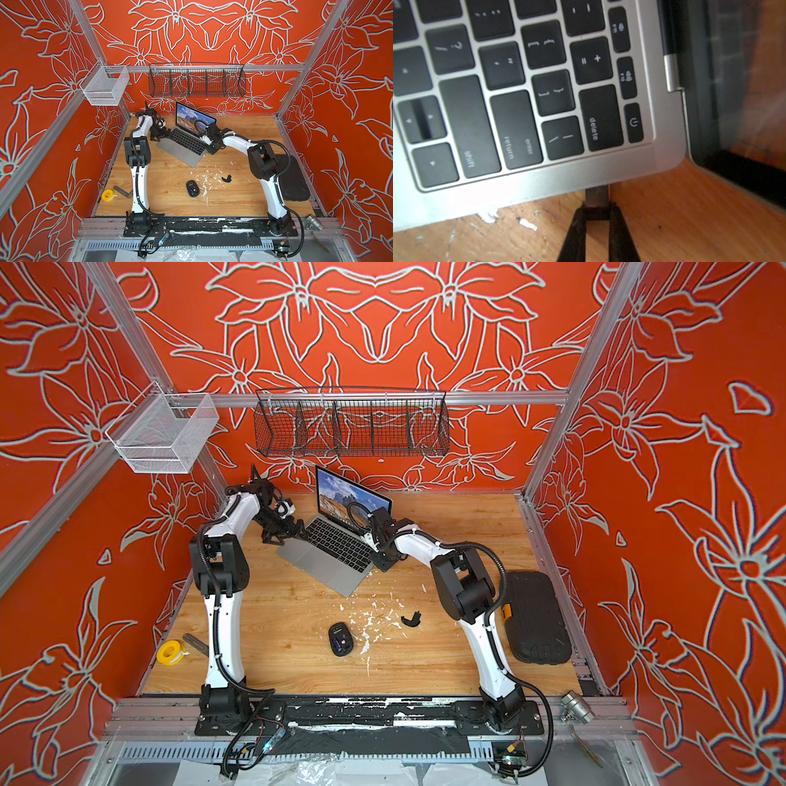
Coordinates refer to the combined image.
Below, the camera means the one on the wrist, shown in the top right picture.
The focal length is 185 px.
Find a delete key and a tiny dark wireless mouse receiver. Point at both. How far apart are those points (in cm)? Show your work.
Delete key: pixel (601, 117), depth ≈ 8.2 cm
Tiny dark wireless mouse receiver: pixel (596, 196), depth ≈ 9.1 cm
Offset in the image plane ≈ 3.7 cm
Depth offset = 9.1 − 8.2 = 0.9 cm
Total distance = √(offset in the image plane² + depth offset²) = √(3.7² + 0.9²) = 3.8 cm
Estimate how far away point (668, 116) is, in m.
0.09
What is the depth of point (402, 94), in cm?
7.1
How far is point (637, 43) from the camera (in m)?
0.08
